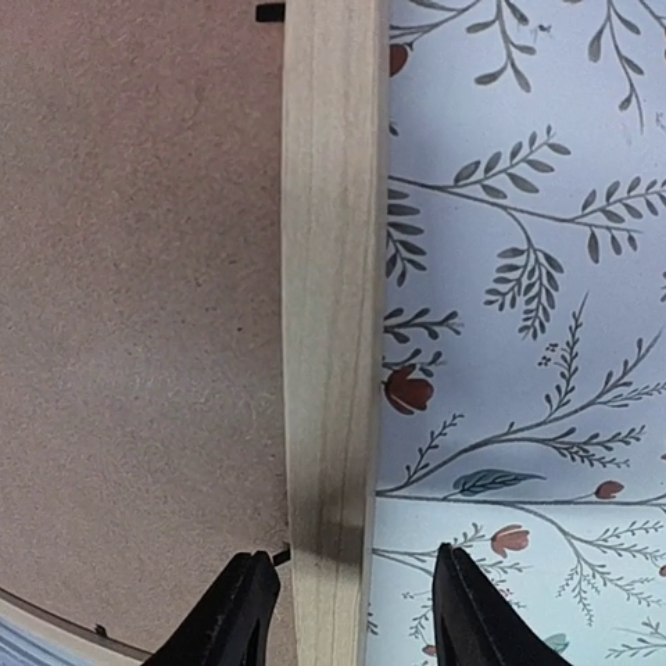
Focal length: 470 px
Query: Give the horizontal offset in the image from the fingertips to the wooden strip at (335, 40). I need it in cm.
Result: left: 0.3cm
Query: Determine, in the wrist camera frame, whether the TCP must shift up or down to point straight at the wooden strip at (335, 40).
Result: up
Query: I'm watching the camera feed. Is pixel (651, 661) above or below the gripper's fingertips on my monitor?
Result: below
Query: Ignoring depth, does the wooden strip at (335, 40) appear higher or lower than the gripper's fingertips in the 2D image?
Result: higher
